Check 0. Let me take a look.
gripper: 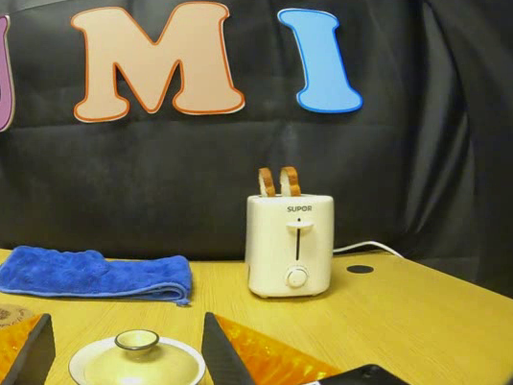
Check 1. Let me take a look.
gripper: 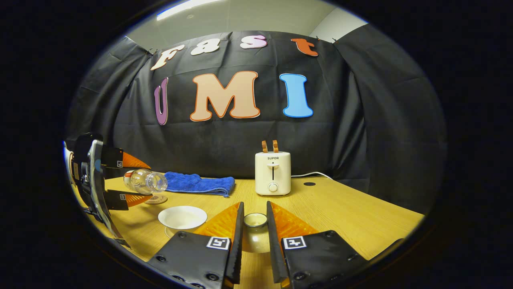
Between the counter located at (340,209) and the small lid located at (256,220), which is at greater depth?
The counter is deeper.

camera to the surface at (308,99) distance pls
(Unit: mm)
Estimated at 636mm.

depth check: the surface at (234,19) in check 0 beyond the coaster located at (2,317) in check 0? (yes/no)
Yes

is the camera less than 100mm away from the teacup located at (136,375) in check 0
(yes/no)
No

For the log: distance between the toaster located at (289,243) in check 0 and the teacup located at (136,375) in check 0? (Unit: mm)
Roughly 343mm in a straight line.

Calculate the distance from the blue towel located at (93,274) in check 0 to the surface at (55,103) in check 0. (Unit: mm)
Around 448mm.

